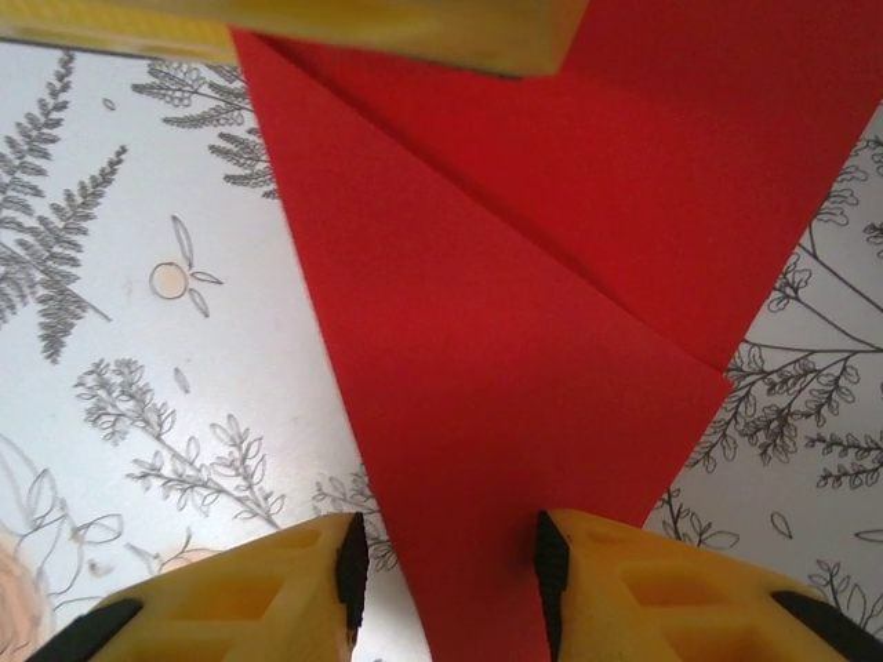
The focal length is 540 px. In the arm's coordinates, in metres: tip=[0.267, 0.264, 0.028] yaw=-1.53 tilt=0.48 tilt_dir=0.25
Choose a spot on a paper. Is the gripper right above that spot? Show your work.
Paper: pixel (483, 344)
Spot straight below the gripper: (459, 512)
Error right in the picture ≈ 0.005 m
Error up in the picture ≈ 0.034 m
Picture right, in the arm's axes = (cos(yaw), sin(yaw)) = (cos(-1.53), sin(-1.53)) = (0.041, -0.999)
Picture up, in the arm's axes = (-sin(yaw), cos(yaw)) = (0.999, 0.041)
Move = error right × picture right + error up × picture up = 0.005 × (0.041, -0.999) + 0.034 × (0.999, 0.041) = (0.034, -0.004) m
Goal = tip + move = (0.267, 0.264) + (0.034, -0.004) = (0.301, 0.260) m
Distance to move = √(0.034² + (-0.004)²) = 0.034 m
Lined up (within 0.02 m)? 0.034 ≥ 0.02, so no
